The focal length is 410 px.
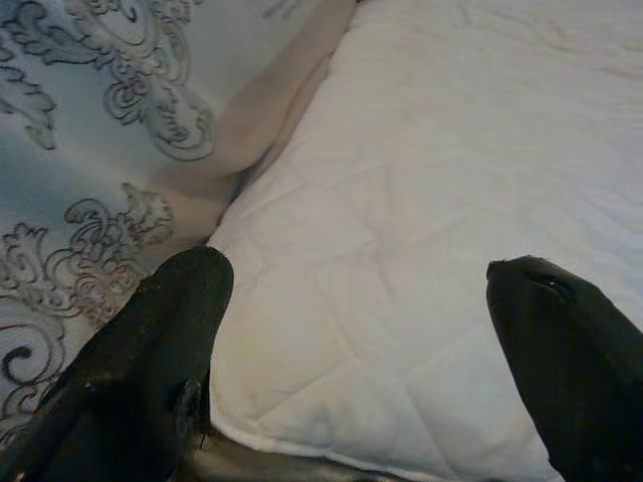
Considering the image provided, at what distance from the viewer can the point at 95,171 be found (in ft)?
0.954

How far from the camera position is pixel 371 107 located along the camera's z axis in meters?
0.594

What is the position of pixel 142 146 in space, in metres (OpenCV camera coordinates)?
(-0.149, -0.079, 0.333)

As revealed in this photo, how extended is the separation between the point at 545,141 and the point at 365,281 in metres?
0.326

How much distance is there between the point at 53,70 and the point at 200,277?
251mm

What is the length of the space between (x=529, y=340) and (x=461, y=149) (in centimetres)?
45.6

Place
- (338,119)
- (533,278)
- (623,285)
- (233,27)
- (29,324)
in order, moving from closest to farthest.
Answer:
(533,278), (29,324), (623,285), (233,27), (338,119)

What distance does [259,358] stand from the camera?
318mm

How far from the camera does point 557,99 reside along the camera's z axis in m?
0.591

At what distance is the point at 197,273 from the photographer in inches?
3.33

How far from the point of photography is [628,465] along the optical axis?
0.200ft

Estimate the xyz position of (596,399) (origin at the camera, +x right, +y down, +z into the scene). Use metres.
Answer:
(0.043, 0.025, 0.065)

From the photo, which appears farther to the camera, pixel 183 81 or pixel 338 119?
pixel 338 119

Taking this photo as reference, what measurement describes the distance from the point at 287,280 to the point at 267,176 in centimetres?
17.1

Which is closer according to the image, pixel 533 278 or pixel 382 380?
pixel 533 278

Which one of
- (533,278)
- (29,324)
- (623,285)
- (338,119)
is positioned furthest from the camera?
(338,119)

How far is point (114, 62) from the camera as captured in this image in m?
0.298

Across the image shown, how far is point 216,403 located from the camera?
30.4cm

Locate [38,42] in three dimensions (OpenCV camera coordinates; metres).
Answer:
(-0.171, -0.120, 0.244)

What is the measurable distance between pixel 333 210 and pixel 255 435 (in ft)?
0.737

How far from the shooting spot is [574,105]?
0.576 m

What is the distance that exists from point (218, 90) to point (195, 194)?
0.120 m

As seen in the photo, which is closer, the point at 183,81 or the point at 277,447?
the point at 277,447
